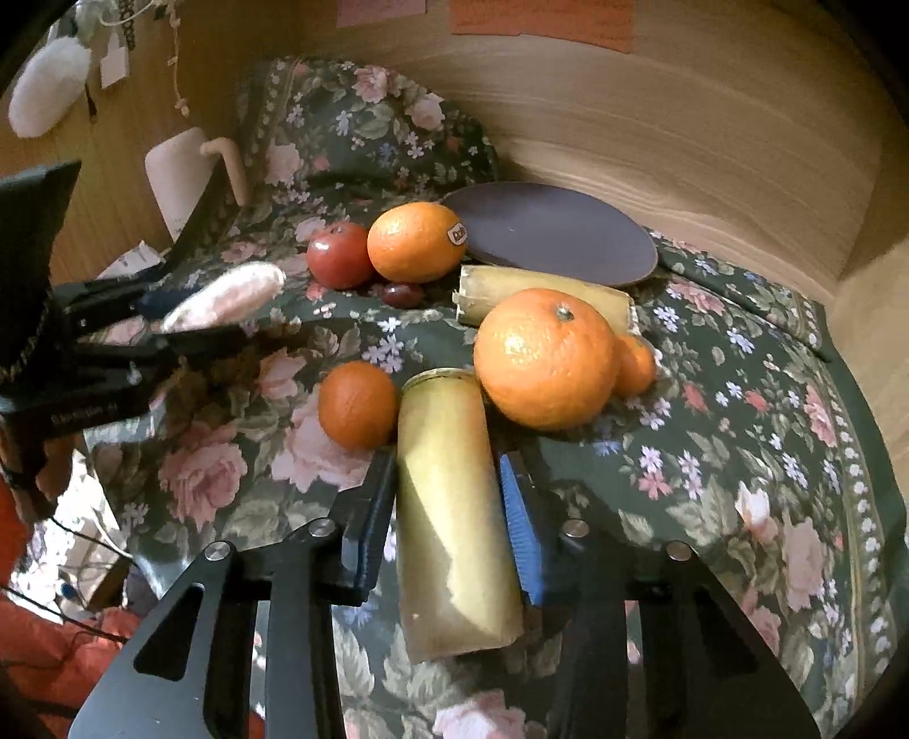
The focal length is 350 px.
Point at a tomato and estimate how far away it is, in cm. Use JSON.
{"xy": [338, 254], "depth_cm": 21.4}
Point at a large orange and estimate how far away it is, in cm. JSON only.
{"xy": [545, 357], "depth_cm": 12.9}
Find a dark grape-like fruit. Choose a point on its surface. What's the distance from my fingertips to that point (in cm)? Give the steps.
Where the fingertips would meet: pixel (448, 473), depth: about 12.9 cm
Dark grape-like fruit: pixel (401, 294), depth: about 21.8 cm
Ahead = object depth - fingertip depth = 21.8 - 12.9 = 8.9 cm
Right of the fingertips: about -2.9 cm
Down from the fingertips: about -8.8 cm
Distance = sqrt(ahead^2 + right^2 + down^2) = sqrt(8.9^2 + (-2.9)^2 + (-8.8)^2) = 12.8 cm
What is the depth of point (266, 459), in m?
0.14
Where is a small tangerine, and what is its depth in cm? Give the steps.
Pixel: (357, 405)
Edges: (349, 451), (366, 361)
Apparent size = sqrt((366 - 349)^2 + (451 - 361)^2) = 92 px
Actual size: about 3.8 cm
Distance = focal length * actual size / apparent size = 350 * 3.8 / 92 = 14.5 cm
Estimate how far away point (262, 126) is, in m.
0.29
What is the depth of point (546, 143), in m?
0.32
